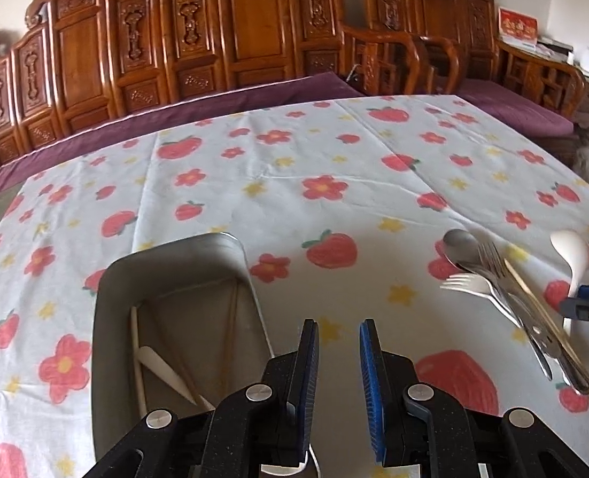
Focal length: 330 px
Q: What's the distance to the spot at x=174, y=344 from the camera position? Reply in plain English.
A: Estimated at 10 inches.
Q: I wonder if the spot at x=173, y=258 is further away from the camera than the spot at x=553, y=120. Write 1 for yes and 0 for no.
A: 0
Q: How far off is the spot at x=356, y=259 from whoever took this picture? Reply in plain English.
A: Looks like 12 inches.
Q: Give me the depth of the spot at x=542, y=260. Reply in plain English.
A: 11 inches or so.
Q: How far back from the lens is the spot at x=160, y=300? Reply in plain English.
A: I'd say 11 inches.
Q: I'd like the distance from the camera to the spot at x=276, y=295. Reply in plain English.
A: 11 inches from the camera.
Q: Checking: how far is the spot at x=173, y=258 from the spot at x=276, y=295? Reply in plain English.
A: About 4 inches, straight-line.
